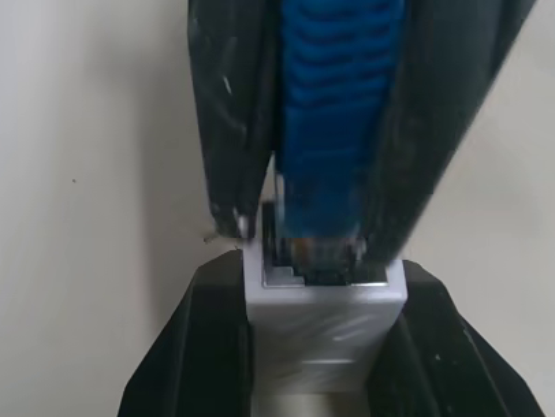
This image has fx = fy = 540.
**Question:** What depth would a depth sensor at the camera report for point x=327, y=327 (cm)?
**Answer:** 7.3

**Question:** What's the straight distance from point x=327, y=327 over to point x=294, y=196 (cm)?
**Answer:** 2.1

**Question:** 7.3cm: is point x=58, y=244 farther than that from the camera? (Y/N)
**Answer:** Y.

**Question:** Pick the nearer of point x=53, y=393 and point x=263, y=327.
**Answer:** point x=263, y=327

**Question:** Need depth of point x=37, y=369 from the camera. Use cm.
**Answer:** 9.7

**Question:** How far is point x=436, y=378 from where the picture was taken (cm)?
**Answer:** 6.3

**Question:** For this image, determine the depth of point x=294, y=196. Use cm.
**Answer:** 6.3

